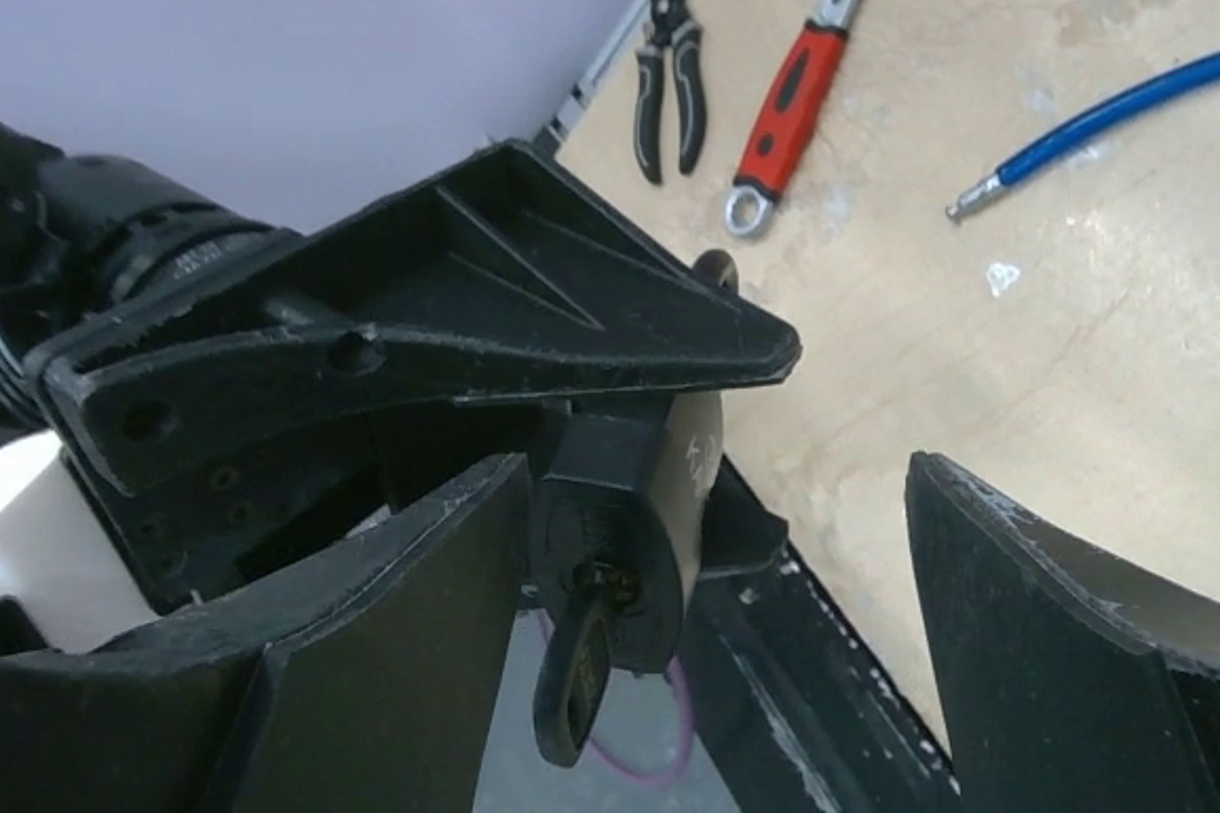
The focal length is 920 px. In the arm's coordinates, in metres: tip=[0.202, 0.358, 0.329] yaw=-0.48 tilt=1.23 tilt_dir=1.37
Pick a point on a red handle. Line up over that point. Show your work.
Red handle: pixel (777, 142)
Going straight down, the gripper lands at: (1181, 566)
Error right in the picture ≈ -0.177 m
Error up in the picture ≈ 0.246 m
Picture right, in the arm's axes = (cos(yaw), sin(yaw)) = (cos(-0.48), sin(-0.48)) = (0.887, -0.462)
Picture up, in the arm's axes = (-sin(yaw), cos(yaw)) = (0.462, 0.887)
Move = error right × picture right + error up × picture up = -0.177 × (0.887, -0.462) + 0.246 × (0.462, 0.887) = (-0.043, 0.300) m
Target = tip + move = (0.202, 0.358) + (-0.043, 0.300) = (0.159, 0.658) m
Length of the move = √((-0.043)² + 0.300²) = 0.303 m
Lined up already (within 0.02 m)? 0.303 ≥ 0.02, so no
